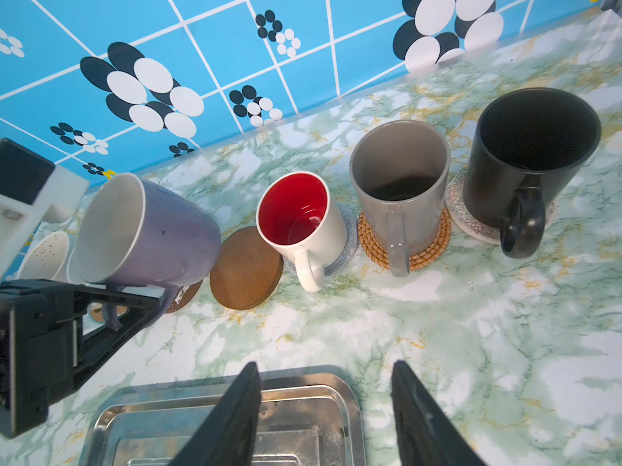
Input: depth of the surface at [380, 75]
Use centimetres.
Output: 43.8
Input: From the camera's point of view, which is nearer: the surface at [269, 150] or the surface at [25, 316]?
Output: surface at [25, 316]
Input: The surface at [74, 85] is how far from the surface at [437, 385] (centimetres)?
Output: 66.1
Input: distance camera the surface at [51, 181]
Use centimetres.
Output: 17.3
